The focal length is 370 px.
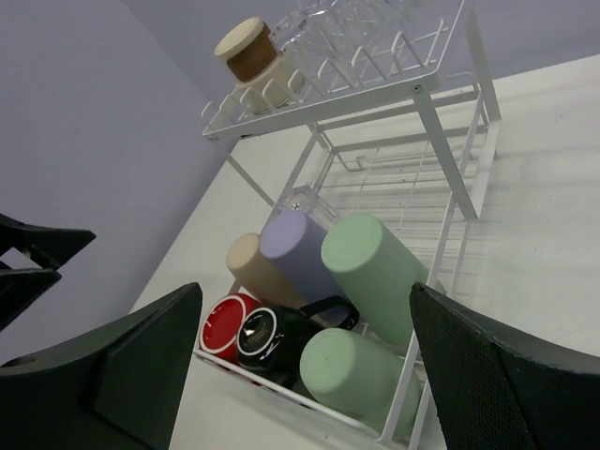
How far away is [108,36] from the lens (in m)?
0.820

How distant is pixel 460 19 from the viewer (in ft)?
0.991

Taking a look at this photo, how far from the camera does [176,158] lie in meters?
0.949

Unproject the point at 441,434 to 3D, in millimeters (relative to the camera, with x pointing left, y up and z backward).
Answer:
(-37, -56, -101)

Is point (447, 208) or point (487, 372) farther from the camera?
point (447, 208)

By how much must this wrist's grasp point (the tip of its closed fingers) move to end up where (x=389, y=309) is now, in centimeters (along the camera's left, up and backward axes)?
(-7.4, -5.2, -17.8)

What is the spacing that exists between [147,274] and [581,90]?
90.7 centimetres

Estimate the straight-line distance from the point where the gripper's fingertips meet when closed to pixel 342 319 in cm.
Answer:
27.3

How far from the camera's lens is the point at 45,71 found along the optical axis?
731mm

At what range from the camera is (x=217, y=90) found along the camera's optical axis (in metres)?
0.968

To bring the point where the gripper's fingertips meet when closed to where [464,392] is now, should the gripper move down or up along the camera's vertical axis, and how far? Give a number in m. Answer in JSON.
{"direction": "down", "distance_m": 0.020}

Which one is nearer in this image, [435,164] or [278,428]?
[278,428]

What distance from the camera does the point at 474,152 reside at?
52.3 cm

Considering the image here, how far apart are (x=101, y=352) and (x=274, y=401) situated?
442 mm

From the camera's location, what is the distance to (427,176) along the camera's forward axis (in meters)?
0.551

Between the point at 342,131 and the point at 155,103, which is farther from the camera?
the point at 155,103

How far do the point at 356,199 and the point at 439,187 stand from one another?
5.41 inches

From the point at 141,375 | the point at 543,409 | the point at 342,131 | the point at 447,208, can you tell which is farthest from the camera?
the point at 342,131

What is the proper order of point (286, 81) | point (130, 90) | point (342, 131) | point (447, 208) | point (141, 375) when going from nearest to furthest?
point (141, 375) → point (447, 208) → point (286, 81) → point (342, 131) → point (130, 90)

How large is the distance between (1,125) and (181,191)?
1.256ft

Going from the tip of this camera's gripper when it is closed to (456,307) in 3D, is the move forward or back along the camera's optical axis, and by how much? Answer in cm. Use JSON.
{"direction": "back", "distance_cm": 4.5}

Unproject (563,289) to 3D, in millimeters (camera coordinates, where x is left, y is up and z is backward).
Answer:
(-252, -57, -359)

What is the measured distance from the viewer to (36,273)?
0.337 meters

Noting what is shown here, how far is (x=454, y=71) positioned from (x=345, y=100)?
0.440 m

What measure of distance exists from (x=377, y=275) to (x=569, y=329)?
0.196 meters

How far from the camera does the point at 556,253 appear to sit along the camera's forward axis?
383mm

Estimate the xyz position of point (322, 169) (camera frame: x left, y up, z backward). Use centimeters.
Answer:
(-2.6, 10.5, -62.7)
